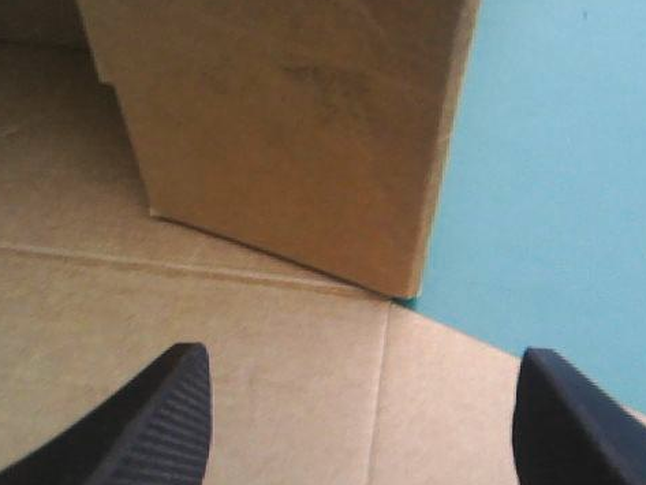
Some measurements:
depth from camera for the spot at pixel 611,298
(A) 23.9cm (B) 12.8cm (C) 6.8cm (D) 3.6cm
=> A
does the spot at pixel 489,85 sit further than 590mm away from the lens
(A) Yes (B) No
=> B
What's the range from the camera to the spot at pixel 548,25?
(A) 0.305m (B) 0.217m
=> A
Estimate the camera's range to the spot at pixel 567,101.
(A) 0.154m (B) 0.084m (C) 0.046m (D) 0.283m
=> D
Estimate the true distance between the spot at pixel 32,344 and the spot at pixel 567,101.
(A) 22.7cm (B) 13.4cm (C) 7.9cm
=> A
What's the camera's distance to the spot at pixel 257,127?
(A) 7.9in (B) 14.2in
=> A
